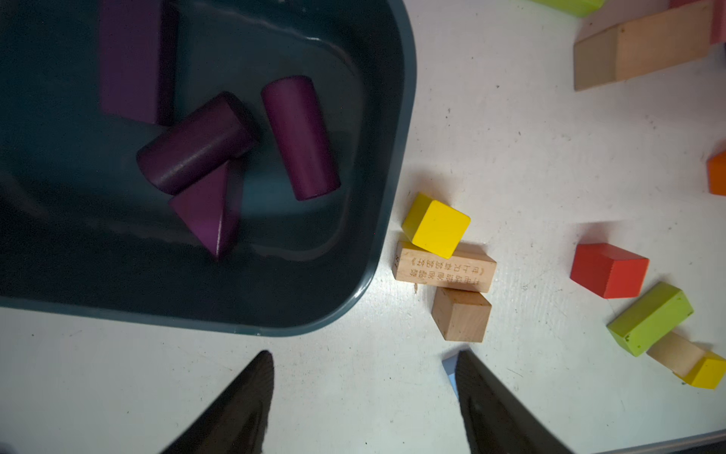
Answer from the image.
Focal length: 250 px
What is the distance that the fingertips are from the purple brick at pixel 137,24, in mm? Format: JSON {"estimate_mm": 191}
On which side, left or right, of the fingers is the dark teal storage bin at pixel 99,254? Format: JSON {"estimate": "left"}
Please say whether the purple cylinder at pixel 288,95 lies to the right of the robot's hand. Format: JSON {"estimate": false}
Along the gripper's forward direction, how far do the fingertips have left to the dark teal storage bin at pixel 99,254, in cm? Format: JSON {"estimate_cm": 6.3}
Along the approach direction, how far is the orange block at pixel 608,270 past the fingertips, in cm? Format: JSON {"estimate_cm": 8.8}
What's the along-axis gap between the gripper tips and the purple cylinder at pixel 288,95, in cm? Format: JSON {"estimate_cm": 8.7}
